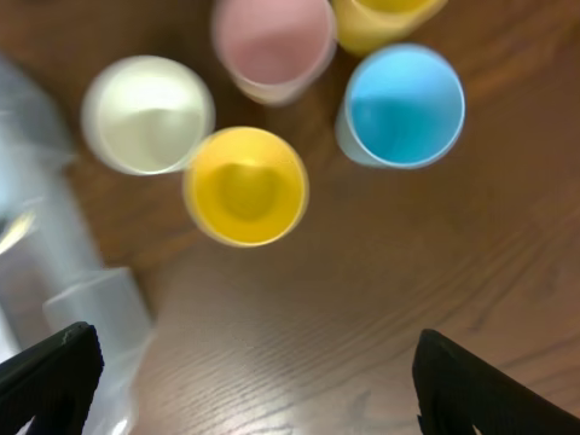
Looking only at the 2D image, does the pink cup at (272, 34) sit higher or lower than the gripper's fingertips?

higher

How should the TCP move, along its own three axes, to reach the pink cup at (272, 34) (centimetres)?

1.5 centimetres right / 7.4 centimetres up / 28.1 centimetres forward

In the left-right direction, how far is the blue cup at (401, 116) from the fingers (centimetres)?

11.9 centimetres right

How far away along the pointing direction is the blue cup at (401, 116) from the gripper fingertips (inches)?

9.8 inches

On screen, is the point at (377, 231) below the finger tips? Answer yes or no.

no

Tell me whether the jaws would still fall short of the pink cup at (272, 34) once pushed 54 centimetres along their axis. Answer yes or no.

no

